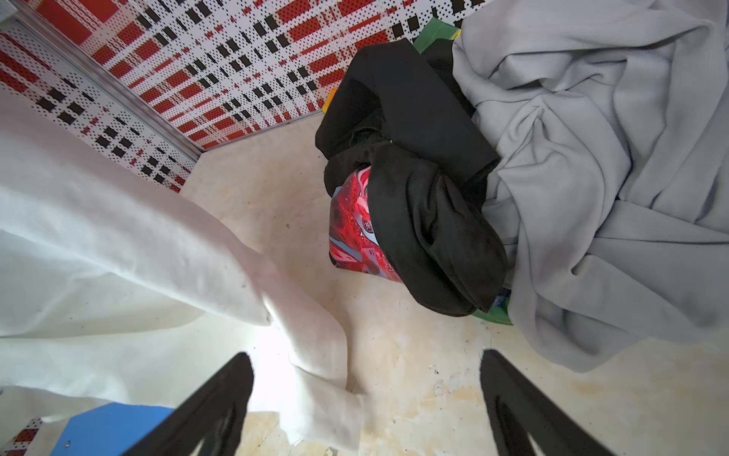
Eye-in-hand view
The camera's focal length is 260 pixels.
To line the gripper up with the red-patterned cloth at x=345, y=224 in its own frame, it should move 2 centimetres left and 4 centimetres down.
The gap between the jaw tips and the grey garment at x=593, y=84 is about 23 centimetres.
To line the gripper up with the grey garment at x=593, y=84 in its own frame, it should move 16 centimetres right and 9 centimetres up.
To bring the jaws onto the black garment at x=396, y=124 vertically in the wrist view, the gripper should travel 5 centimetres up.
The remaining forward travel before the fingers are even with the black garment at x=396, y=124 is 22 centimetres.
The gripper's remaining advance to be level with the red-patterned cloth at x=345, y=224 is 20 centimetres.
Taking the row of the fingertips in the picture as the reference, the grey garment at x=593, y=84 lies above it.
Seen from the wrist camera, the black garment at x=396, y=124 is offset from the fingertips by 3 centimetres right.
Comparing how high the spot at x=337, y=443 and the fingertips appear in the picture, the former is lower.
